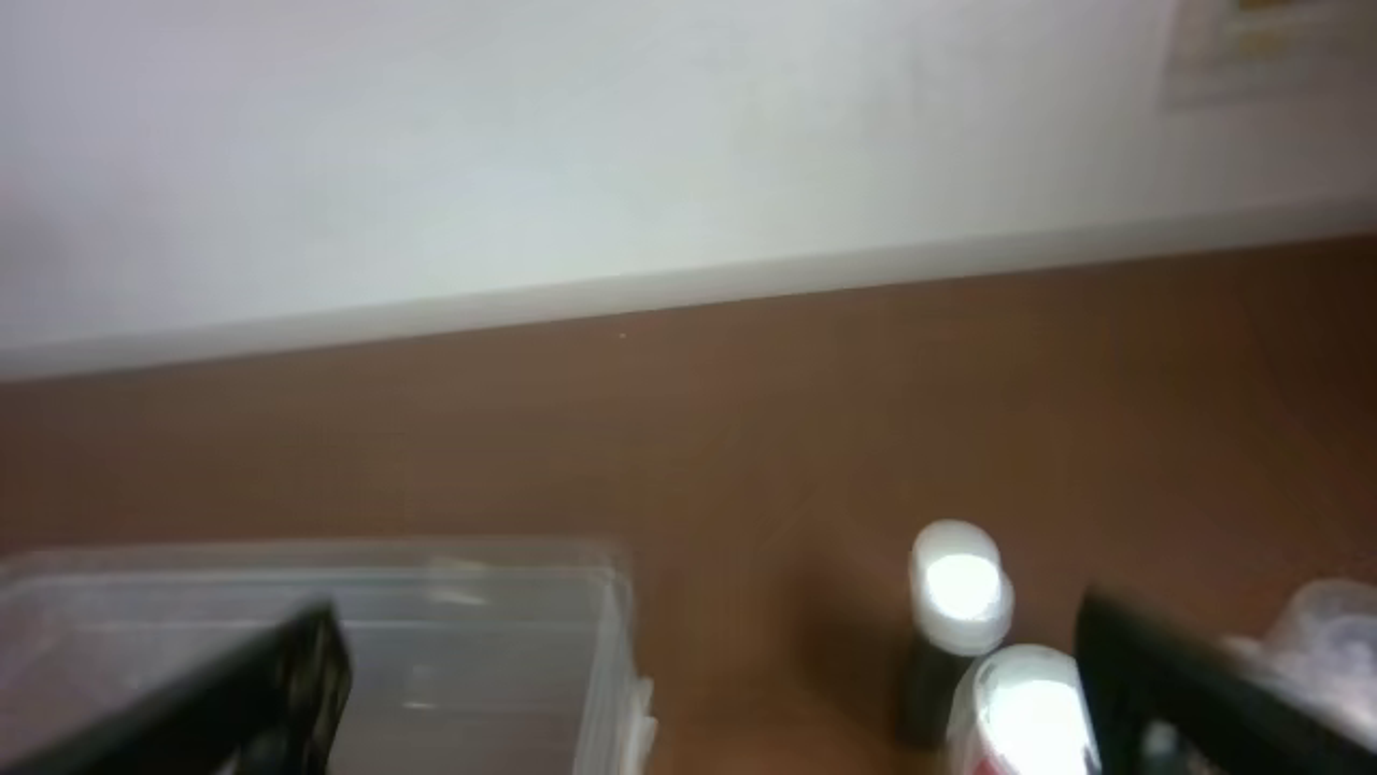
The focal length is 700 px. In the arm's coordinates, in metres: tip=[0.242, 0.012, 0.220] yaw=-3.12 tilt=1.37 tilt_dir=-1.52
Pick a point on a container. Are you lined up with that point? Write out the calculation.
Container: at (500, 689)
Going straight down, the gripper lands: below the image
Offset right in the image ≈ -0.128 m
Offset up in the image ≈ 0.138 m
Image right, in the arm's axes = (cos(yaw), sin(yaw)) = (cos(-3.12), sin(-3.12)) = (-1.000, -0.022)
Image up, in the arm's axes = (-sin(yaw), cos(yaw)) = (0.022, -1.000)
Move = offset right * image right + offset up * image up = -0.128 * (-1.000, -0.022) + 0.138 * (0.022, -1.000) = (0.131, -0.135) m
Goal = tip + move = (0.242, 0.012) + (0.131, -0.135) = (0.373, -0.123) m
Distance to move = sqrt(0.131^2 + (-0.135)^2) = 0.188 m
Lined up (within 0.02 m)? 0.188 >= 0.02, so no
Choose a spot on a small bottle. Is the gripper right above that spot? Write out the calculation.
Small bottle: at (958, 582)
Going straight down, the gripper lands: below the image
Offset right in the image ≈ 0.077 m
Offset up in the image ≈ 0.097 m
Image right, in the arm's axes = (cos(yaw), sin(yaw)) = (cos(-3.12), sin(-3.12)) = (-1.000, -0.022)
Image up, in the arm's axes = (-sin(yaw), cos(yaw)) = (0.022, -1.000)
Move = offset right * image right + offset up * image up = 0.077 * (-1.000, -0.022) + 0.097 * (0.022, -1.000) = (-0.075, -0.099) m
Goal = tip + move = (0.242, 0.012) + (-0.075, -0.099) = (0.167, -0.087) m
Distance to move = sqrt((-0.075)^2 + (-0.099)^2) = 0.124 m
Lined up (within 0.02 m)? 0.124 >= 0.02, so no
